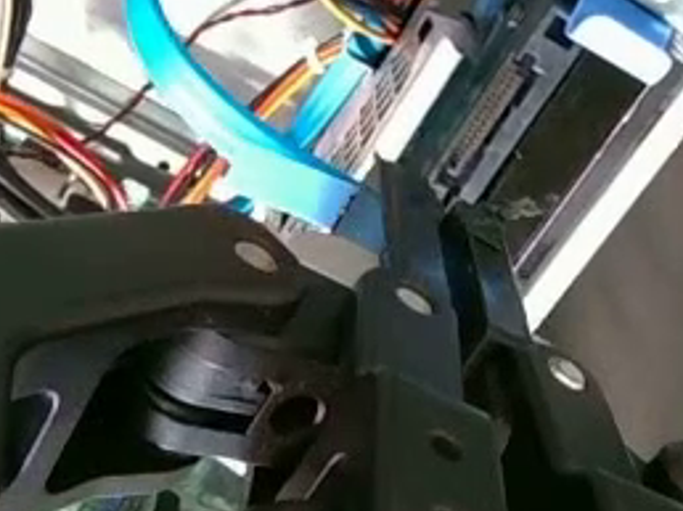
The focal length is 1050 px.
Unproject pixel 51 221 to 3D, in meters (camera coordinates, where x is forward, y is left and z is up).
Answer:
(0.101, 0.028, 0.003)

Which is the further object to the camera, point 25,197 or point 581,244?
point 25,197

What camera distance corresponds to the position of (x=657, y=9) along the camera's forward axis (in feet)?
0.550

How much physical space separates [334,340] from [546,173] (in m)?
0.083

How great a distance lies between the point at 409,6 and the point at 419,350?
12.8 centimetres

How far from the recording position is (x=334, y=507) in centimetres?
9.0

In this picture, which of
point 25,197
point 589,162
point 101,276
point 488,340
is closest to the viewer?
point 101,276

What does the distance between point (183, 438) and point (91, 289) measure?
2.5cm

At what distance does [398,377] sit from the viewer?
0.329 feet

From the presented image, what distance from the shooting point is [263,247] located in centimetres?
11.5

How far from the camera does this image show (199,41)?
0.331m

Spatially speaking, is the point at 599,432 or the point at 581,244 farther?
the point at 581,244

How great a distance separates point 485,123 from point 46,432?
4.31 inches

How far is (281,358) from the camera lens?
110 mm

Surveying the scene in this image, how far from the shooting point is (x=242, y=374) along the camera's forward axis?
0.110 metres

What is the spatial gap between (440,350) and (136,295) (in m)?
0.035

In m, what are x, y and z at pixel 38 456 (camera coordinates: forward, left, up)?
(0.097, 0.028, -0.019)

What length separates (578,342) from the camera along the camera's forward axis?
31.2 cm

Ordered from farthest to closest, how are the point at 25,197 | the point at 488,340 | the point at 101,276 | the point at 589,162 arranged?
the point at 25,197
the point at 589,162
the point at 488,340
the point at 101,276

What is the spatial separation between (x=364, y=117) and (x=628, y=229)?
128 mm

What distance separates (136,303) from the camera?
0.316 feet

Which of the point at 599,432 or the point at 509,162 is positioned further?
the point at 509,162

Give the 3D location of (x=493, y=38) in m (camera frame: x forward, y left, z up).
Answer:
(0.181, -0.026, 0.037)
